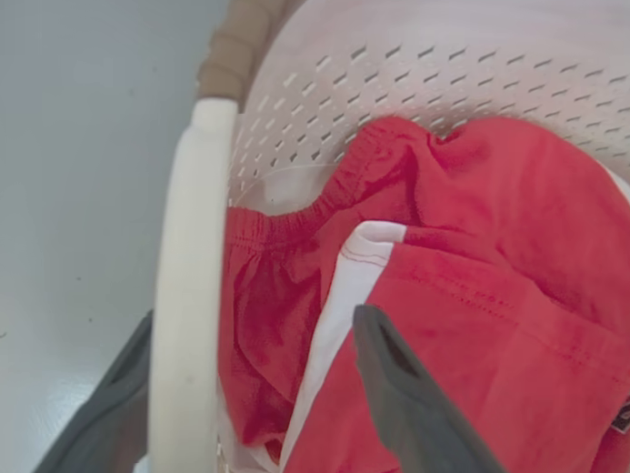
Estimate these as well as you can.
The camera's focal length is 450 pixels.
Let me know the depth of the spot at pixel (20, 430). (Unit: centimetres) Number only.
20.4
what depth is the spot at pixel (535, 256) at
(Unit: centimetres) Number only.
20.3
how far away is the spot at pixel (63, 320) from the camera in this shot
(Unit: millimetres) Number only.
215
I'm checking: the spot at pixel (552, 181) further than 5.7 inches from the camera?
Yes.
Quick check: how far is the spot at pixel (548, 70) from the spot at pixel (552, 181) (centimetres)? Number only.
5.2
